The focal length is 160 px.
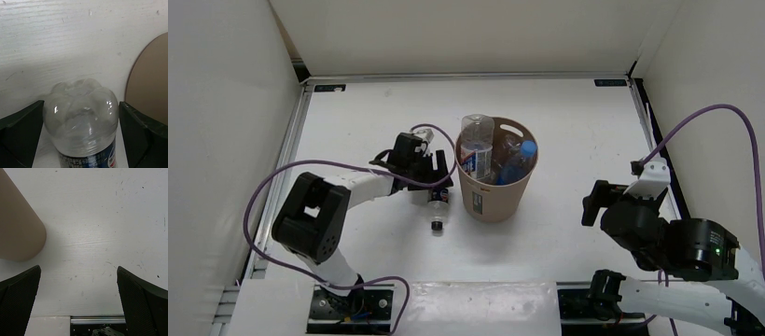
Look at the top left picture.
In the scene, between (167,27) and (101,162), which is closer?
(101,162)

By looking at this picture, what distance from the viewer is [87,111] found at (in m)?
0.117

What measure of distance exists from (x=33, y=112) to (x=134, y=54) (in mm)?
131

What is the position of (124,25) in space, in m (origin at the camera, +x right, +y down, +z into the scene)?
(0.044, -0.063, 0.168)

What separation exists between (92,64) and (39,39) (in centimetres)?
5.8

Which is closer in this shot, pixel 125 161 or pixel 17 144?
pixel 17 144

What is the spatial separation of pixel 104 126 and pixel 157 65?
0.085 metres

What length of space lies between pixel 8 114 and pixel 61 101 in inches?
2.22

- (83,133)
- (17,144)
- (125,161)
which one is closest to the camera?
(17,144)

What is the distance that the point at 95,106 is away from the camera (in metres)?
0.118

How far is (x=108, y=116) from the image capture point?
122 millimetres

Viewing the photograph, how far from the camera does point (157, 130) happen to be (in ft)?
0.248

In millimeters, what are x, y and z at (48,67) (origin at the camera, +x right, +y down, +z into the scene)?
(-33, -16, 146)

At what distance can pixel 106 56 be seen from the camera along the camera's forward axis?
168 millimetres

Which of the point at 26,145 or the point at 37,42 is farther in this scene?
the point at 37,42

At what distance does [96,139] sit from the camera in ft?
0.384

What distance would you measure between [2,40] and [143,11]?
0.148 meters

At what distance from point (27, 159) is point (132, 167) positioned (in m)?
0.073

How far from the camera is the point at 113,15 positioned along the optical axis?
160 millimetres

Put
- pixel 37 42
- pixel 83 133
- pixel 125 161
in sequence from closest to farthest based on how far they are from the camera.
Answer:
1. pixel 83 133
2. pixel 37 42
3. pixel 125 161

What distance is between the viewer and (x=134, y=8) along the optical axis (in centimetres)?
16.7

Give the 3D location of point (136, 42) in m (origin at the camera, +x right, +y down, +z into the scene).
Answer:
(0.060, -0.048, 0.180)

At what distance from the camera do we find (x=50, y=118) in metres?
0.122
